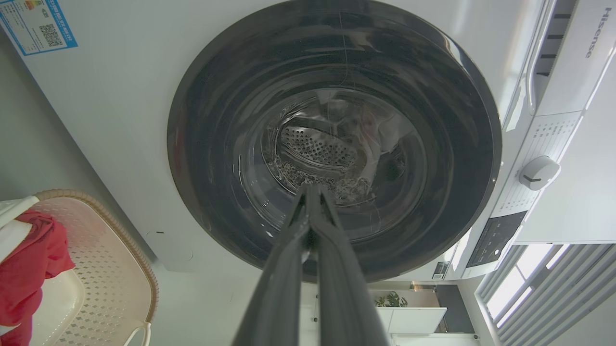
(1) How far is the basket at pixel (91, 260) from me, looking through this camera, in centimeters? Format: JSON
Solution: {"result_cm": 38.9}
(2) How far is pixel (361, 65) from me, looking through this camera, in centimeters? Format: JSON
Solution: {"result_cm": 27.7}
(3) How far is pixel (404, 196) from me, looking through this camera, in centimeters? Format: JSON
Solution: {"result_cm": 39.4}
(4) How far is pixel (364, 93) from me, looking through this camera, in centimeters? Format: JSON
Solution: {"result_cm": 31.0}
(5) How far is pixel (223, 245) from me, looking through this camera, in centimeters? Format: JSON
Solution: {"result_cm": 45.8}
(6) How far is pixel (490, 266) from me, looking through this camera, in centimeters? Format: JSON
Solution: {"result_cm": 49.4}
